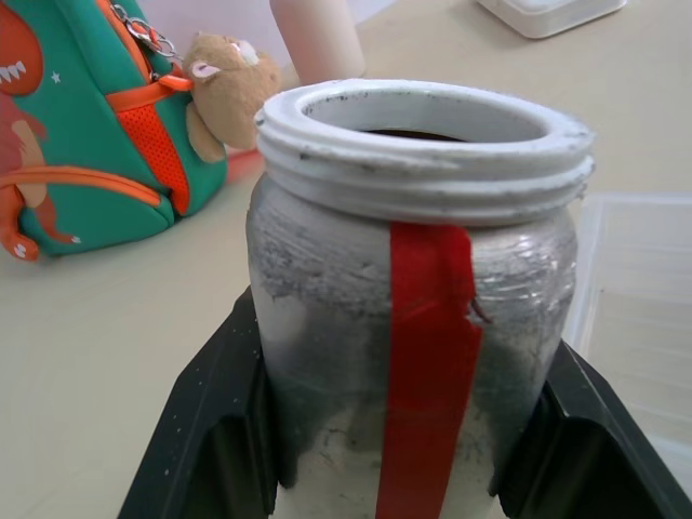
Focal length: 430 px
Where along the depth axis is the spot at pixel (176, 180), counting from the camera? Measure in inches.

It's roughly 11.5 in from the lens.

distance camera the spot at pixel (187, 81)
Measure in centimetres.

Somewhere near 27.3 cm.

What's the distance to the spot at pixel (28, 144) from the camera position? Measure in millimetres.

Looks like 267 mm.

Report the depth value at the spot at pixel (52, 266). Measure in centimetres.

It's roughly 32.8 cm from the lens.

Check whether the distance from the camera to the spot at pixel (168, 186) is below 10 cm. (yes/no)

no

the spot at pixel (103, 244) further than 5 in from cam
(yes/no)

yes

